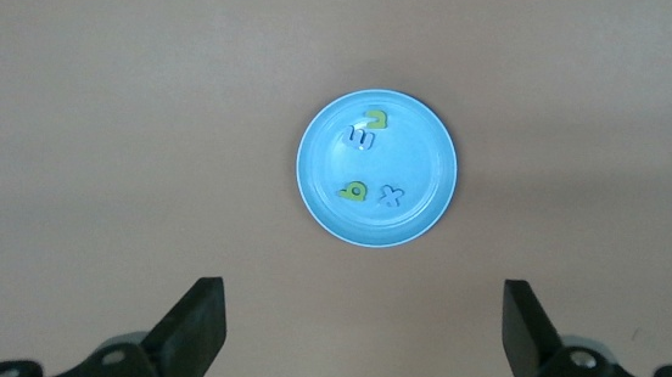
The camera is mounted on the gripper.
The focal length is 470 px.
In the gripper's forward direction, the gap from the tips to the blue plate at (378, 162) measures 44.5 centimeters.
